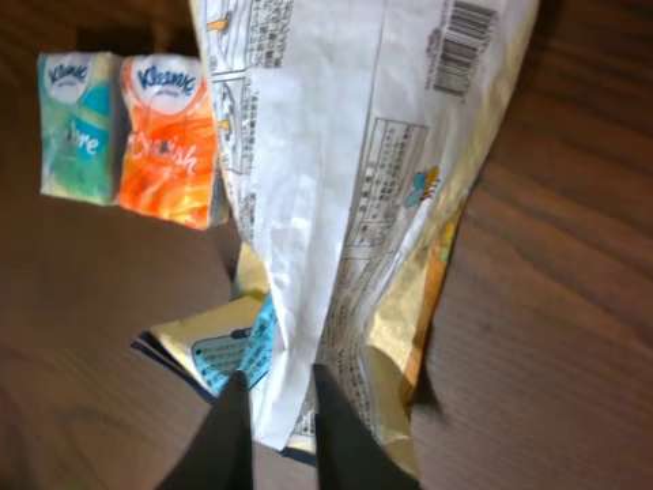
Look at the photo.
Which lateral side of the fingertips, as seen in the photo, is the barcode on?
right
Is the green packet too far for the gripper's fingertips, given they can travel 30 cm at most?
nope
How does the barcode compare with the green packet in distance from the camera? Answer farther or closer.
closer
